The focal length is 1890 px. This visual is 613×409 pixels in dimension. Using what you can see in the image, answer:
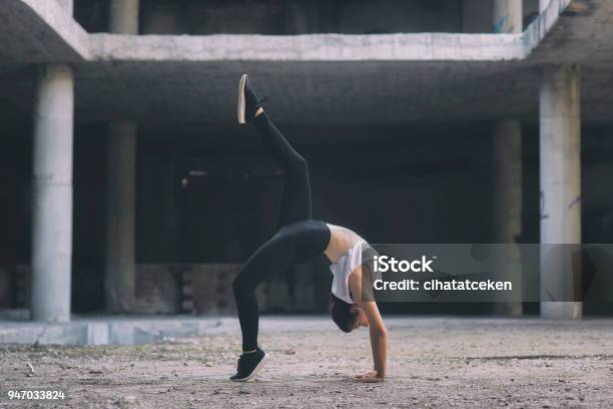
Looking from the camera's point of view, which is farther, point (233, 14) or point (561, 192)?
point (233, 14)

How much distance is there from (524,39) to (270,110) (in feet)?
31.5

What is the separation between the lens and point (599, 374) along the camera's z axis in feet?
46.2

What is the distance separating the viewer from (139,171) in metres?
49.9

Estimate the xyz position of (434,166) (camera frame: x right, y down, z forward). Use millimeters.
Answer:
(3261, -959, 48355)

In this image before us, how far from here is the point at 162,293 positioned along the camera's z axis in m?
40.5

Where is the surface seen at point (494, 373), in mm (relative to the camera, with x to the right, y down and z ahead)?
(1435, 1290, 14473)

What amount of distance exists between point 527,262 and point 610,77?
937cm

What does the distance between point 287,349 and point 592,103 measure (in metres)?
17.8

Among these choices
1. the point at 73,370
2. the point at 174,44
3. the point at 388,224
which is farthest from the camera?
the point at 388,224

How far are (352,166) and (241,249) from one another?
397cm

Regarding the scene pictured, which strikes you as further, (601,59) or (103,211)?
(103,211)

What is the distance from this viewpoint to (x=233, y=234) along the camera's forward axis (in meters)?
51.7

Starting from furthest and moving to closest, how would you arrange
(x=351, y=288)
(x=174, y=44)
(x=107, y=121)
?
(x=107, y=121), (x=174, y=44), (x=351, y=288)

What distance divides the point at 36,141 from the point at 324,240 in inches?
717

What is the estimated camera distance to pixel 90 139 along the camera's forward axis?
48022mm

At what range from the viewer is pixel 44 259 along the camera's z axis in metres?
29.5

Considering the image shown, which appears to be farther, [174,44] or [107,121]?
[107,121]

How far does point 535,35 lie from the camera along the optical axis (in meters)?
27.6

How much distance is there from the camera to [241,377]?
12.8 meters

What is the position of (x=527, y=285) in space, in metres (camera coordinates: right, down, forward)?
(4.81, 1.75, 41.21)

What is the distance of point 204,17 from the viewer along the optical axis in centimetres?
4212

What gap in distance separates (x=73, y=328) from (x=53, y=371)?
42.4ft
